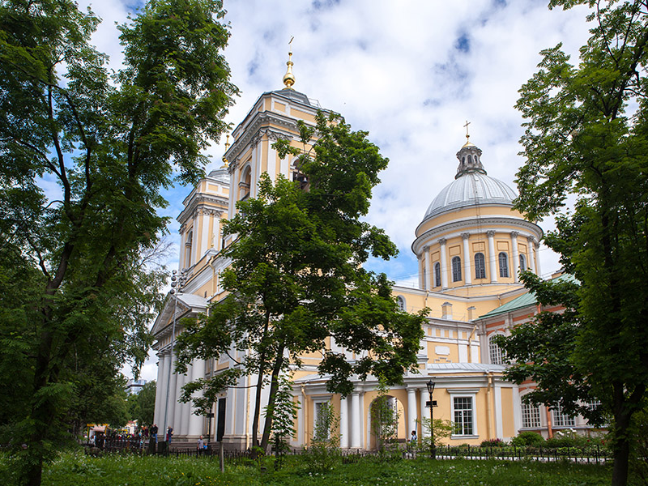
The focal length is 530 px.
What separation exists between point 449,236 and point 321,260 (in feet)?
112

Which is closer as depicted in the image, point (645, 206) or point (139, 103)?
point (645, 206)

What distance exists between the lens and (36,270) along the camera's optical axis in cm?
1398

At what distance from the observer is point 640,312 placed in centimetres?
809

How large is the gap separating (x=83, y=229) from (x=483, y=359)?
122ft

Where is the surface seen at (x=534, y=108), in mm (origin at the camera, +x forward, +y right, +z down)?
(11411, 4522, -2901)

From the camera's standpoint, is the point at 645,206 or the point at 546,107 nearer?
the point at 645,206

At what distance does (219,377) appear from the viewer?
54.2ft

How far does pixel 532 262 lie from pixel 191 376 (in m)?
30.9

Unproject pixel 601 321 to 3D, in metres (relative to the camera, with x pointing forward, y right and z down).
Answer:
(8.57, 4.49, 1.26)

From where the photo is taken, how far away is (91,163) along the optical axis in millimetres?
10426

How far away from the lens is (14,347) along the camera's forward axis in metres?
8.73

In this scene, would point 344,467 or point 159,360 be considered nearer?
point 344,467

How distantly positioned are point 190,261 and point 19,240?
34847 millimetres

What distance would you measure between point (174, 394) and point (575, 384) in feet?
100

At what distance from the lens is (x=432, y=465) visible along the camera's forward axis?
15.1m

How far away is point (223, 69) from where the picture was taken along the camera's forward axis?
11.8 m

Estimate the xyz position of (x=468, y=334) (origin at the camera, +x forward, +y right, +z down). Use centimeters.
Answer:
(4266, 1162, 732)

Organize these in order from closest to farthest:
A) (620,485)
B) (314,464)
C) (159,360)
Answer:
1. (620,485)
2. (314,464)
3. (159,360)

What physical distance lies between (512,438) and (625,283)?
21.6m

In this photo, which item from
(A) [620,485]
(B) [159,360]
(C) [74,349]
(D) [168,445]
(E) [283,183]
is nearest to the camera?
(A) [620,485]

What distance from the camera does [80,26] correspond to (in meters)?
11.2

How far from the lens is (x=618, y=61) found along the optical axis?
385 inches
